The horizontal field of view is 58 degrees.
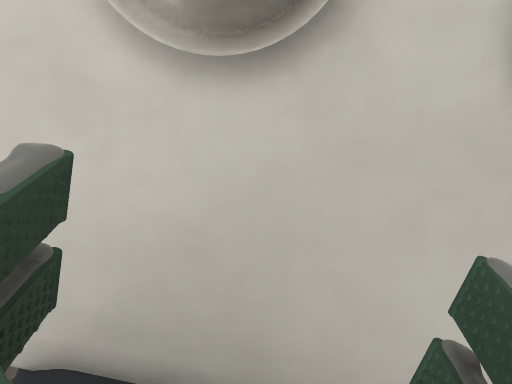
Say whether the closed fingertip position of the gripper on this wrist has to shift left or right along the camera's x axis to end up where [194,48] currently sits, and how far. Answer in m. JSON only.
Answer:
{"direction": "left", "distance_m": 0.041}

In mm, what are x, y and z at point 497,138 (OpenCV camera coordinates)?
(194, -43, 370)

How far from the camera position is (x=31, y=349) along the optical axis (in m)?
0.47

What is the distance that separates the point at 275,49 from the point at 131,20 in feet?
0.35

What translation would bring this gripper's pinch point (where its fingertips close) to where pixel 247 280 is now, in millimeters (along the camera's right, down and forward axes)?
(-9, 57, 295)

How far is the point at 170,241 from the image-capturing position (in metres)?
0.41

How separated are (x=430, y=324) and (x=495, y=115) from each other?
0.21m

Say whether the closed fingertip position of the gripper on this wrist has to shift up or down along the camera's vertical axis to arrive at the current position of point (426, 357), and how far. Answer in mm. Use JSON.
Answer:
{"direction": "down", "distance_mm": 25}

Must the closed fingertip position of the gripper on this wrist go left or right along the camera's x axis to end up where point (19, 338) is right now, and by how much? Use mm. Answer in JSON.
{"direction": "left", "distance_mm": 60}

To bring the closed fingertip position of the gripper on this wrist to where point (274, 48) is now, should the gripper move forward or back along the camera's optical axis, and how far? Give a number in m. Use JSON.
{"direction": "forward", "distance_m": 0.213}

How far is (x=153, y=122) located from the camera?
14.59 inches

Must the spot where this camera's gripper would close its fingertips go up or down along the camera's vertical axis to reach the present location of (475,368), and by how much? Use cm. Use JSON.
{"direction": "down", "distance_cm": 2.5}

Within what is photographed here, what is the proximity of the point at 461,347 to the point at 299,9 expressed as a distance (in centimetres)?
23.7

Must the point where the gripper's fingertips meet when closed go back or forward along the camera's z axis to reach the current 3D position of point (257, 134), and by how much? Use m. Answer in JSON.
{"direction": "forward", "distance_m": 0.239}

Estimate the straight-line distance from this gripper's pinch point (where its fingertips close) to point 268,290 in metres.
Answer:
0.31

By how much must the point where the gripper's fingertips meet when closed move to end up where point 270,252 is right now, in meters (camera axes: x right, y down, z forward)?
(0.012, 0.029, 0.282)

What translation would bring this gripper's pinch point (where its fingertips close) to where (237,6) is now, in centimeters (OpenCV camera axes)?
(-1.4, -15.6, 18.8)

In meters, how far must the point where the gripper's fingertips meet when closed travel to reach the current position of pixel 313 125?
0.25

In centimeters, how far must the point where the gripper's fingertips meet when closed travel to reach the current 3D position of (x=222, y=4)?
24.7

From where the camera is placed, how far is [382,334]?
1.475 ft
